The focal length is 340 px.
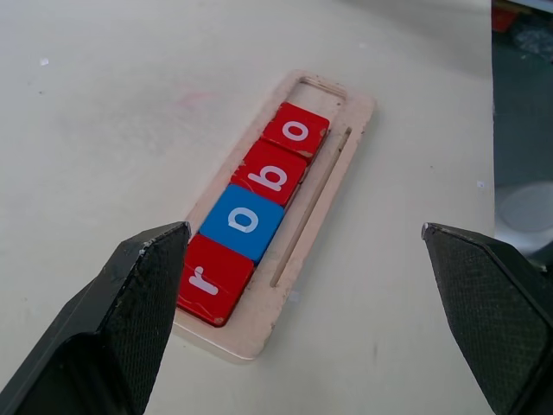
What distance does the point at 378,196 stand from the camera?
0.18 meters

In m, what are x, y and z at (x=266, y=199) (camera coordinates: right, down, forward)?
(-0.004, -0.004, 0.165)

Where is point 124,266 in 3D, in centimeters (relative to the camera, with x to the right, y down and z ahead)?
(-3.1, 1.2, 6.9)

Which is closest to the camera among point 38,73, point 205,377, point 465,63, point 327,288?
point 205,377

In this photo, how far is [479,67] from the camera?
249mm

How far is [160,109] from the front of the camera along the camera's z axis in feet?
0.64

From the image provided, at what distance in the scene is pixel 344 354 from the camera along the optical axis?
144mm

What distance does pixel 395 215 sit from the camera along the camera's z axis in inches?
7.11

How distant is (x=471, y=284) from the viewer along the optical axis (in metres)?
0.08

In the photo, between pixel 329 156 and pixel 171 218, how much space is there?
0.09m

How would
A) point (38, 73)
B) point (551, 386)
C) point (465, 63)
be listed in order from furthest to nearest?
point (465, 63) > point (38, 73) > point (551, 386)

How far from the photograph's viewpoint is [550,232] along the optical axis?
31.4cm

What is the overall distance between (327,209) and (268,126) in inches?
2.20

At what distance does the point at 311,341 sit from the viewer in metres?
0.14

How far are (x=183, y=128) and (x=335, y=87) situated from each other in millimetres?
99

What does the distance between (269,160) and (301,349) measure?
3.62 inches

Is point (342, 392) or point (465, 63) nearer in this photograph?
point (342, 392)

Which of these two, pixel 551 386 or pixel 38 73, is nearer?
pixel 551 386

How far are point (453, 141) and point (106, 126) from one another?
204 millimetres

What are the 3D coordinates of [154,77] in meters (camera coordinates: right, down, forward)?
(-0.073, -0.079, 0.204)

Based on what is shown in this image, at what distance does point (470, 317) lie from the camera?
78 mm

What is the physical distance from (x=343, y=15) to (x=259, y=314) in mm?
230

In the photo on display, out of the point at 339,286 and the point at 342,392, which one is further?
the point at 339,286
